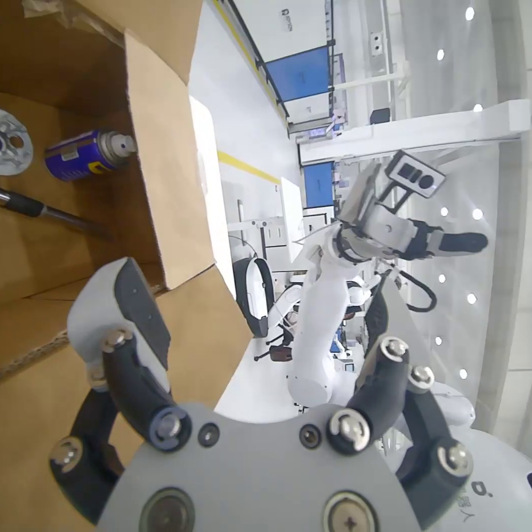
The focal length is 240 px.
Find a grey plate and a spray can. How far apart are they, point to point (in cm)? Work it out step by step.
Grey plate: at (257, 468), depth ≈ 5.3 cm
Spray can: at (77, 160), depth ≈ 25.2 cm
Gap across the image ≈ 25.4 cm
Depth gap = 25.2 - 5.3 = 19.9 cm
Total distance = √(gap across the image² + depth gap²) = √(25.4² + 19.9²) = 32.3 cm
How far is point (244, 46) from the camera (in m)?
2.870
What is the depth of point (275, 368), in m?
3.487
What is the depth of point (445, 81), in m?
4.328
